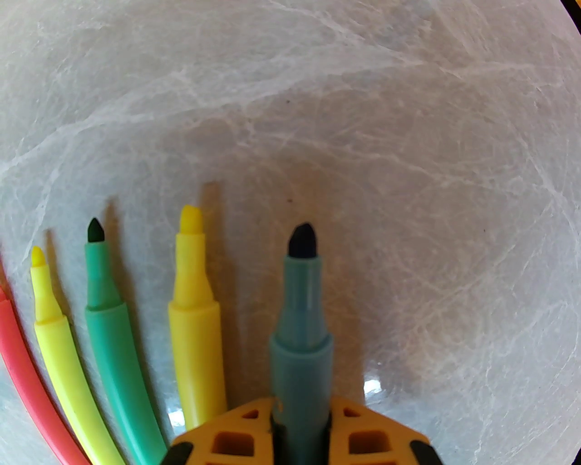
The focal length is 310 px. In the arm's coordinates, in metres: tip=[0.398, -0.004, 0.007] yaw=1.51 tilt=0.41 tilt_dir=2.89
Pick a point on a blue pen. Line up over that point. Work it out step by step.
Blue pen: pixel (302, 318)
Spot straight below the gripper: (299, 401)
Offset right in the image ≈ -0.001 m
Offset up in the image ≈ 0.036 m
Image right, in the arm's axes = (cos(yaw), sin(yaw)) = (cos(1.51), sin(1.51)) = (0.061, 0.998)
Image up, in the arm's axes = (-sin(yaw), cos(yaw)) = (-0.998, 0.061)
Move = offset right × image right + offset up × image up = -0.001 × (0.061, 0.998) + 0.036 × (-0.998, 0.061) = (-0.036, 0.001) m
Target = tip + move = (0.398, -0.004) + (-0.036, 0.001) = (0.362, -0.003) m
Length of the move = √((-0.036)² + 0.001²) = 0.036 m
Lined up before moving (within 0.02 m)? 0.036 ≥ 0.02, so no
